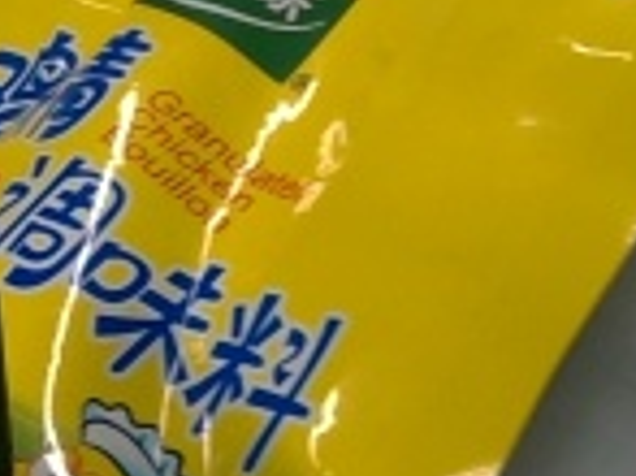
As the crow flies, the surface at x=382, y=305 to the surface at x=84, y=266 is 1.6 inches.
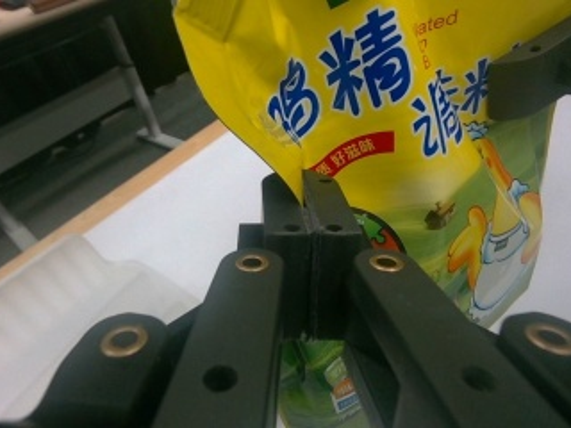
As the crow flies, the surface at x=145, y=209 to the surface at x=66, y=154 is 75.4 inches.
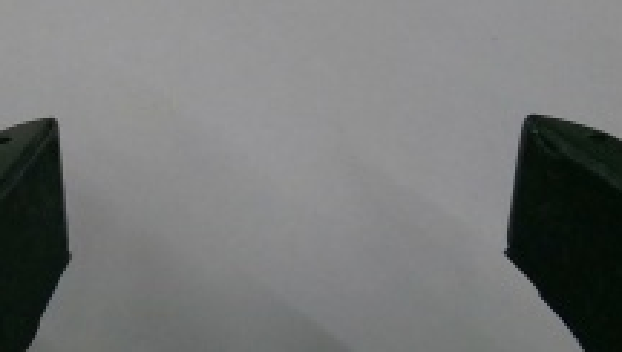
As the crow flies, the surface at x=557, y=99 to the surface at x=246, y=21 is 3.8 inches.
